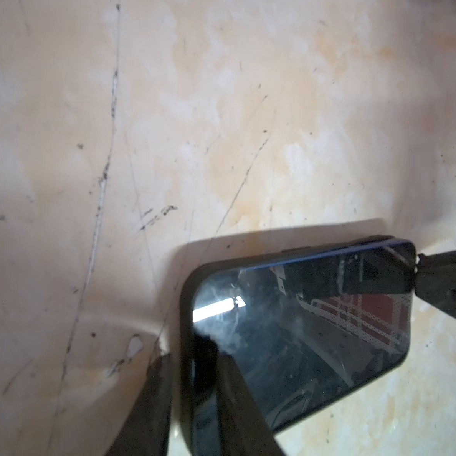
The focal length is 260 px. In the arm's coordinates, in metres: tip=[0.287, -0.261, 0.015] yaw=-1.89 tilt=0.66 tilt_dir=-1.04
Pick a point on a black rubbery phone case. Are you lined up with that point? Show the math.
Black rubbery phone case: at (184, 306)
Spot straight below the gripper: (191, 373)
Offset right in the image ~ -0.002 m
Offset up in the image ~ 0.022 m
Image right, in the arm's axes = (cos(yaw), sin(yaw)) = (cos(-1.89), sin(-1.89)) = (-0.314, -0.949)
Image up, in the arm's axes = (-sin(yaw), cos(yaw)) = (0.949, -0.314)
Move = offset right * image right + offset up * image up = -0.002 * (-0.314, -0.949) + 0.022 * (0.949, -0.314) = (0.022, -0.005) m
Target = tip + move = (0.287, -0.261) + (0.022, -0.005) = (0.309, -0.266) m
Distance to move = sqrt(0.022**2 + (-0.005)**2) = 0.023 m
Lined up (within 0.02 m)? 0.023 >= 0.02, so no
